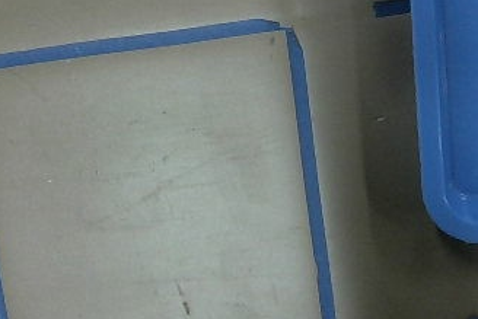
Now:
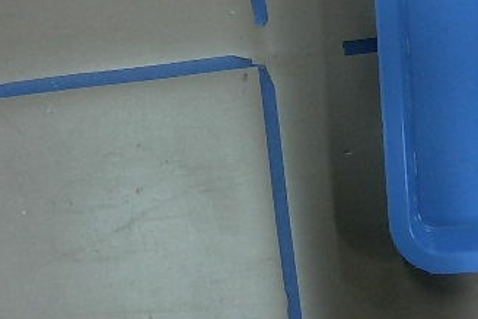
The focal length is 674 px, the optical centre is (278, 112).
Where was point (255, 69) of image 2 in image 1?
[283, 32]
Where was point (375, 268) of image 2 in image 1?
[407, 237]
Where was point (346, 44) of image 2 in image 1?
[377, 5]
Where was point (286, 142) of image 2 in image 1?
[315, 107]
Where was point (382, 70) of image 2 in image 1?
[415, 31]
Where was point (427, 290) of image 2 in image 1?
[462, 260]
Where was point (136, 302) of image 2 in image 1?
[164, 271]
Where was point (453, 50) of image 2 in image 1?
out of view
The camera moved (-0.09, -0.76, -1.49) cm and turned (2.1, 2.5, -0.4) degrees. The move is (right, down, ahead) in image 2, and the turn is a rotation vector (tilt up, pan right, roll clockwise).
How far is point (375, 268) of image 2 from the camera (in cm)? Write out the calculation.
In image 1: (407, 237)
Lens distortion: small
Corrected for the turn = (407, 237) rotated by (-2.1, -2.5, 0.4) degrees = (377, 263)
Shift in y = 263 - 268 = -5 px, too small to triangulate
Depth by eye: about 48.8 cm
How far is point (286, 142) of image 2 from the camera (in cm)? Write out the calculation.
In image 1: (315, 107)
Lens distortion: small
Corrected for the turn = (315, 107) rotated by (-2.1, -2.5, 0.4) degrees = (286, 132)
Shift in y = 132 - 142 = -10 px
Pixels from centre = 132 - 112 = 20 px
Depth = (focal length * move down - pixels from centre * move ahead) / shift = (674 * (-0.76) - 20 * (-1.49)) / (-10) = (-512.24 - (-29.8)) / (-10) = -482.44 / (-10) = 48.2 cm
